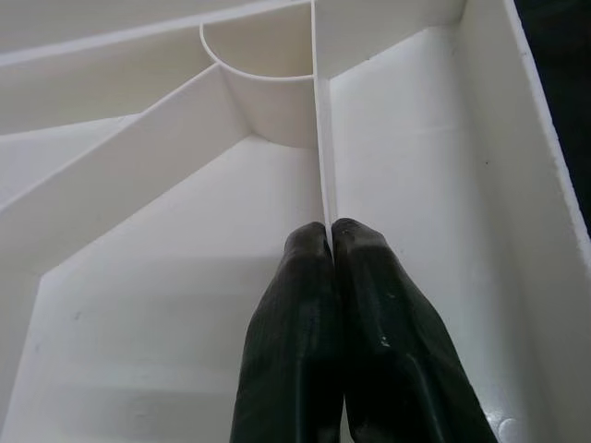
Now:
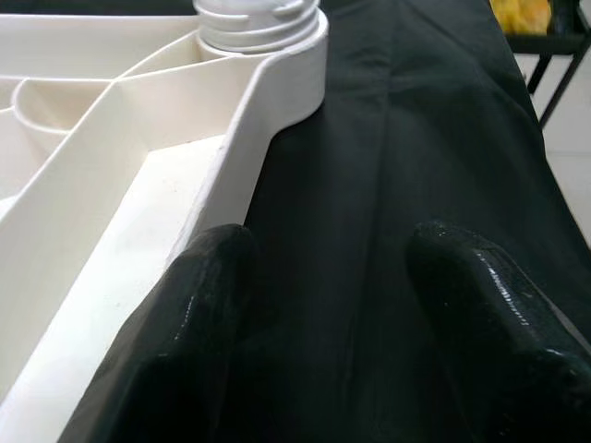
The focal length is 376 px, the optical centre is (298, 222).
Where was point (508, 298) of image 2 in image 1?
on the gripper
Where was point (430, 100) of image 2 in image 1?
out of view
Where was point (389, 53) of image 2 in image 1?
out of view
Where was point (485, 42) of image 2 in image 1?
out of view
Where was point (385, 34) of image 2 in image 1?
out of view
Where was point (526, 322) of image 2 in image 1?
on the gripper
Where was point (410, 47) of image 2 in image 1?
out of view
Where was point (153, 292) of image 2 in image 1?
on the gripper
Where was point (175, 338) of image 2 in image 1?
on the gripper
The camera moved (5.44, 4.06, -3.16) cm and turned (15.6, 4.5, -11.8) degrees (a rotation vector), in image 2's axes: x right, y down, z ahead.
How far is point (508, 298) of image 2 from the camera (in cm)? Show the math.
Same point in image 1: it moves with the camera, so can't triangulate
Estimated depth ≈ 6.2 cm
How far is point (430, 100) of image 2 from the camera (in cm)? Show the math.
Same point in image 1: out of view, so can't triangulate
Estimated depth ≈ 18.4 cm
